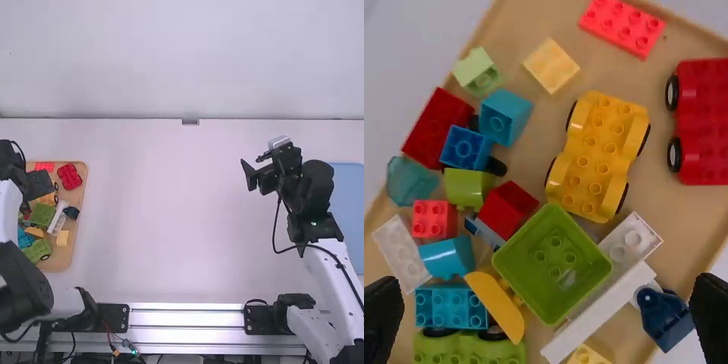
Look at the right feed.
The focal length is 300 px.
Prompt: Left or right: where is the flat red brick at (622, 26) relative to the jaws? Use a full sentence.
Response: Horizontally, the flat red brick at (622, 26) is offset from the gripper to the right.

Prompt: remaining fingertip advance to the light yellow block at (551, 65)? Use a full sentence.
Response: Along the gripper's pointing direction, the light yellow block at (551, 65) lies ahead of the fingertips by 19 centimeters.

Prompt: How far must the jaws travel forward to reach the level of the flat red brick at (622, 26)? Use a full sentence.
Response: Counting only the direction the gripper points, the flat red brick at (622, 26) is ahead of the jaw tips by 21 centimeters.

